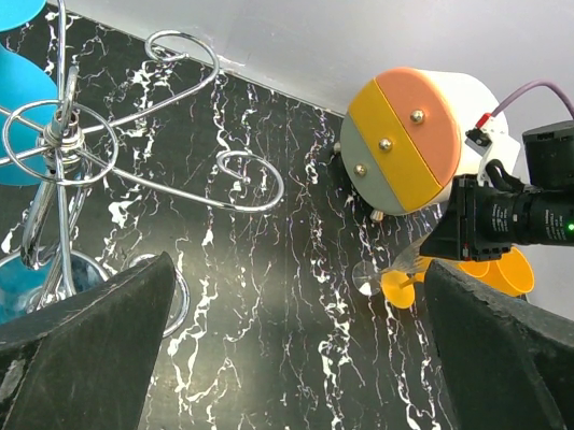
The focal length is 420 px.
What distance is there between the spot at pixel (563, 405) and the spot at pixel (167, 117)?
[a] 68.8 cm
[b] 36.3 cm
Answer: a
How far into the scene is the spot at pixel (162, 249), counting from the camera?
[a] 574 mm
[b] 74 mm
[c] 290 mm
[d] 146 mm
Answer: a
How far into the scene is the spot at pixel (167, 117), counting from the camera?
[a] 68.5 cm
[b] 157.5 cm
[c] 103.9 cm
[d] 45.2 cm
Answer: a
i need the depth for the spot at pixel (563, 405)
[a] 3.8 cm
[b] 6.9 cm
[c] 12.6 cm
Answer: b
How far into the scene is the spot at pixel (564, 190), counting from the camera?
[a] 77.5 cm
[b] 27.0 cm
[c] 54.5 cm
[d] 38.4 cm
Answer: d
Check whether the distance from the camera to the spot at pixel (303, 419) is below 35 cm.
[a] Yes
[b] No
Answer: b
